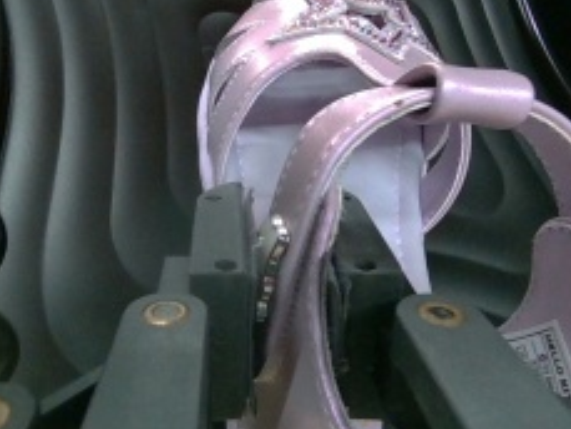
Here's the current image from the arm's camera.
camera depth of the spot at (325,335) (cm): 8.4
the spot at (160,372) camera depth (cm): 6.0
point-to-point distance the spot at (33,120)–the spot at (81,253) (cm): 5.2
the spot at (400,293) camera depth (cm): 8.1
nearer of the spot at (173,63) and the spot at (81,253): spot at (81,253)
